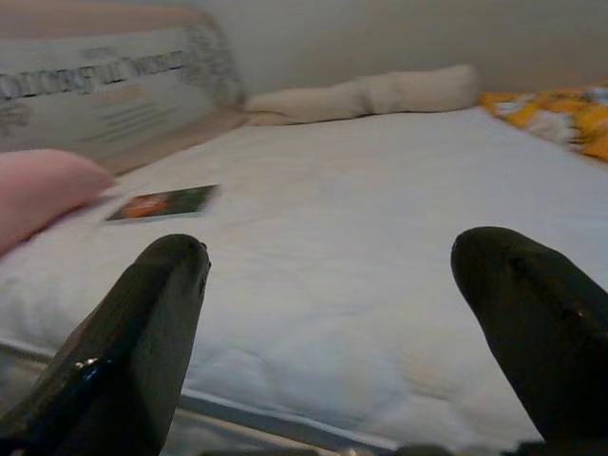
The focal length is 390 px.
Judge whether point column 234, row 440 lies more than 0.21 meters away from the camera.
Yes

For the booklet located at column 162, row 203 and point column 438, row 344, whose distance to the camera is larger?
The booklet located at column 162, row 203

